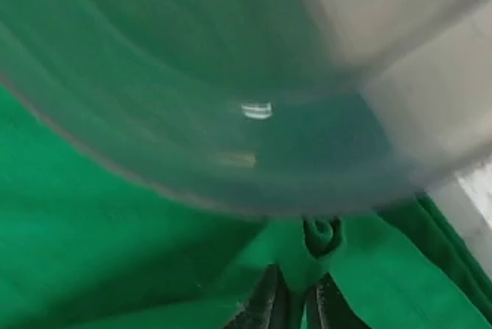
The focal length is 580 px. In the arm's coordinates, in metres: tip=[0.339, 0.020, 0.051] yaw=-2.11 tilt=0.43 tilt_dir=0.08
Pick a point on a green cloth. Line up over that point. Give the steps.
Green cloth: pixel (0, 260)
Where the gripper would land: (325, 211)
Gap right in the picture ~ -0.133 m
Gap up in the picture ~ -0.044 m
Picture right, in the arm's axes = (cos(yaw), sin(yaw)) = (cos(-2.11), sin(-2.11)) = (-0.513, -0.858)
Picture up, in the arm's axes = (-sin(yaw), cos(yaw)) = (0.858, -0.513)
Move = gap right * picture right + gap up * picture up = -0.133 * (-0.513, -0.858) + (-0.044) * (0.858, -0.513) = (0.030, 0.137) m
Goal = tip + move = (0.339, 0.020) + (0.030, 0.137) = (0.369, 0.157) m
Distance to move = sqrt(0.030**2 + 0.137**2) = 0.140 m
Lined up to begin with (within 0.02 m)? 0.140 >= 0.02, so no
